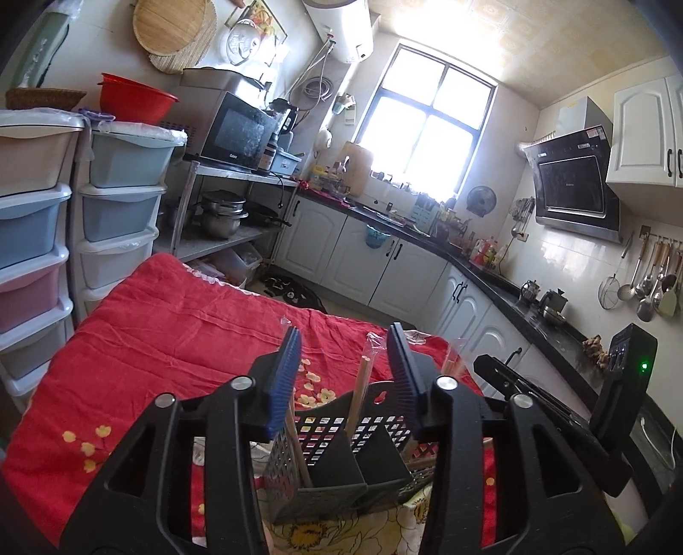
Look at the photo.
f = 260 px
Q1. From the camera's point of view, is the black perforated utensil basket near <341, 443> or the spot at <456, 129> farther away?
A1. the spot at <456, 129>

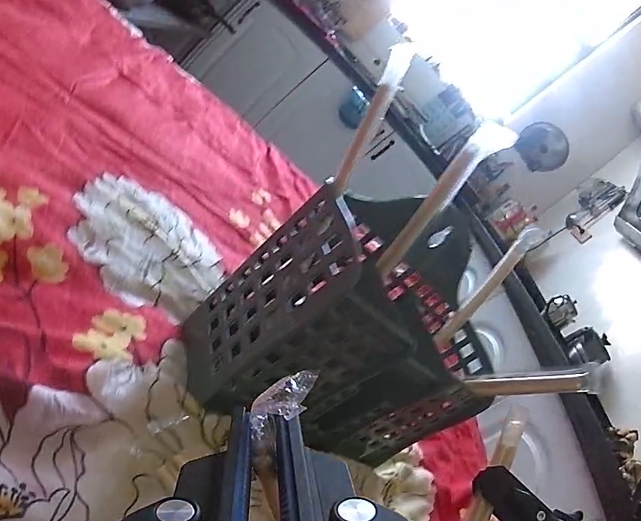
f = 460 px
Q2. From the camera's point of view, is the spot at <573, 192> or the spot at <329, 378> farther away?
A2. the spot at <573, 192>

